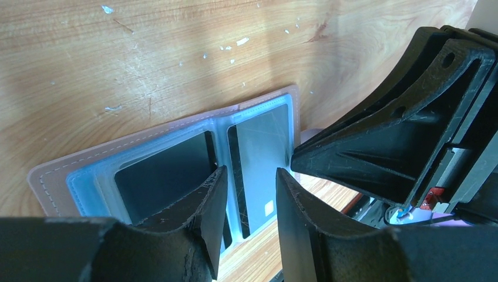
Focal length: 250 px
fingertips to the card holder at (123,178) under 100 mm? yes
